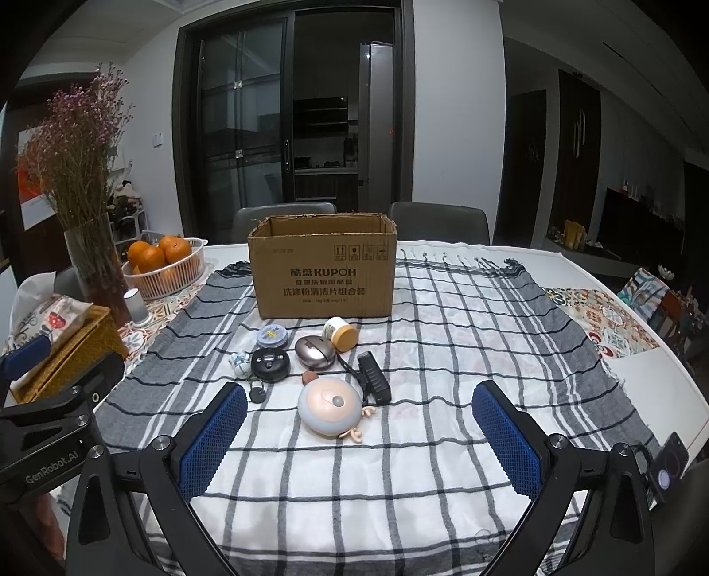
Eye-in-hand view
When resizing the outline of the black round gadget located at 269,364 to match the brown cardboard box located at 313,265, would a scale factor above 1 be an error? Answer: No
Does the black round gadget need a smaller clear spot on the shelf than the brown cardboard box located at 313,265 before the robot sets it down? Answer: Yes
